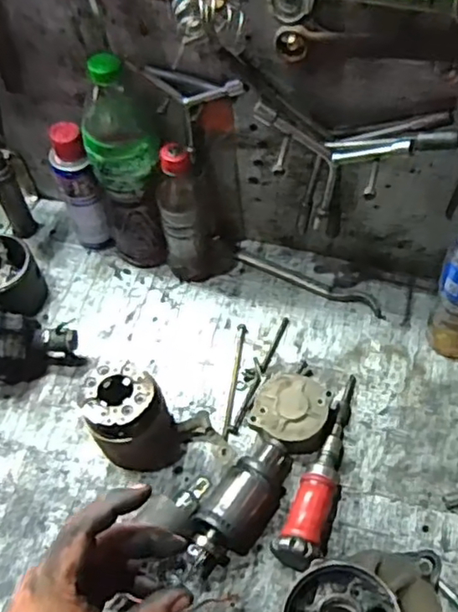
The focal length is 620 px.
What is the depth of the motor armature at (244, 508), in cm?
62.7
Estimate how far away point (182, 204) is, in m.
0.69
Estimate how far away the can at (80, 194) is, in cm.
74.4
